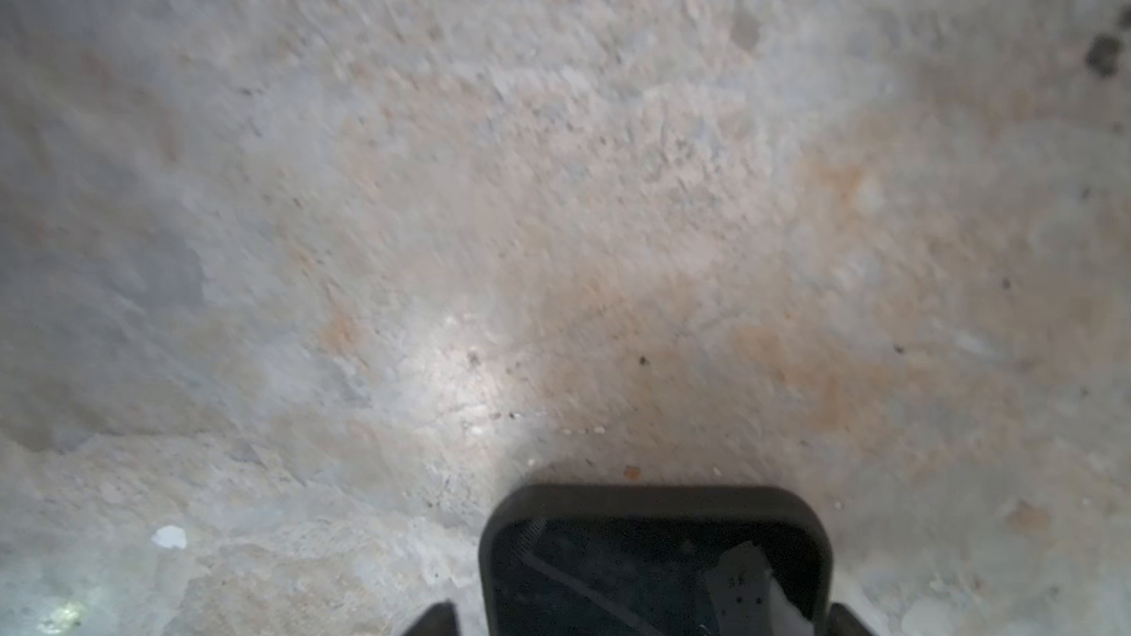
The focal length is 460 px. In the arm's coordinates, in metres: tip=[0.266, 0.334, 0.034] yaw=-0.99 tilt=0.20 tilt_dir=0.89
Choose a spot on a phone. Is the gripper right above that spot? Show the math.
Phone: at (658, 594)
Spot straight below the gripper: (623, 606)
Error right in the image ≈ 0.008 m
Error up in the image ≈ 0.003 m
Image right, in the arm's axes = (cos(yaw), sin(yaw)) = (cos(-0.99), sin(-0.99)) = (0.549, -0.836)
Image up, in the arm's axes = (-sin(yaw), cos(yaw)) = (0.836, 0.549)
Move = error right · image right + error up · image up = 0.008 · (0.549, -0.836) + 0.003 · (0.836, 0.549) = (0.007, -0.005) m
Target = tip + move = (0.266, 0.334) + (0.007, -0.005) = (0.273, 0.329) m
Distance to move = √(0.007² + (-0.005)²) = 0.009 m
Lined up (within 0.02 m)? 0.009 < 0.02, so yes
